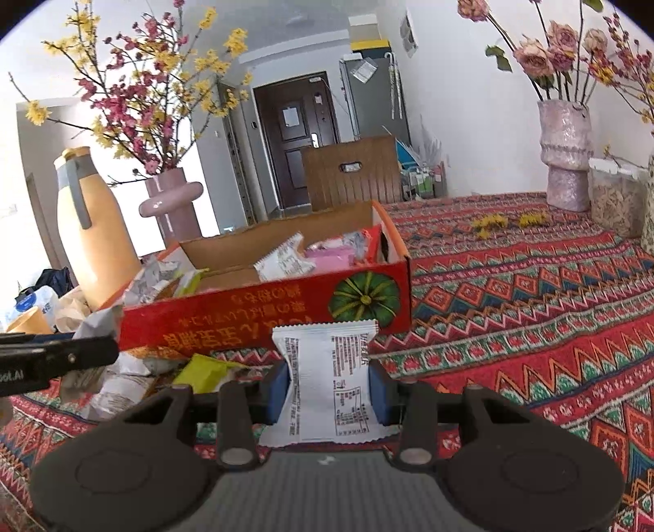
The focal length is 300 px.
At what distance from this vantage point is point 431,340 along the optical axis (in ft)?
0.78

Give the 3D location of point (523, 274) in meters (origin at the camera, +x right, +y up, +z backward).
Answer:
(0.223, 0.024, -0.295)

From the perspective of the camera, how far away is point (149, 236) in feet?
8.84

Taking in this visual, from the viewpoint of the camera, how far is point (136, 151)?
417 mm

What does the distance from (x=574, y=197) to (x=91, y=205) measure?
911 millimetres

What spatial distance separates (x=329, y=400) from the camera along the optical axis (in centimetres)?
12.7

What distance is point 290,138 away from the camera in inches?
164.87

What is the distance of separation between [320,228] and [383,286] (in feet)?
0.74

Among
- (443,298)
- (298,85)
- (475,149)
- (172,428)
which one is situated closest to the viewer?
(172,428)

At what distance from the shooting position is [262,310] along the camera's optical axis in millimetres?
243

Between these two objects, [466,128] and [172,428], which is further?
[466,128]

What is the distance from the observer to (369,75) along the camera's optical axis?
2361 mm

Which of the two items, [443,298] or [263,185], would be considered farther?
[263,185]

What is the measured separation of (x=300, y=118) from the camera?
4.02 meters

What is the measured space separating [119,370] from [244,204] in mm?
3497

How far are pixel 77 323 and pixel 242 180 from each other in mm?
3419

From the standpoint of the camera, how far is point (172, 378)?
246 mm

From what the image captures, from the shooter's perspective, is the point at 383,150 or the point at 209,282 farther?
the point at 383,150

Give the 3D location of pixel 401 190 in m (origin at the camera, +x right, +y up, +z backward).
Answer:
(0.289, 0.413, -1.123)

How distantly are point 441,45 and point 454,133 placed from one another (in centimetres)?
53.4

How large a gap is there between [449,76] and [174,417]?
1813 mm

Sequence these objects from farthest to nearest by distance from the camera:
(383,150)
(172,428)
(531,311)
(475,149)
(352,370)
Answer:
(475,149)
(383,150)
(531,311)
(352,370)
(172,428)

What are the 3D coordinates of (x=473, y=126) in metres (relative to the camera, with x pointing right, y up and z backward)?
(0.690, 0.799, -1.155)
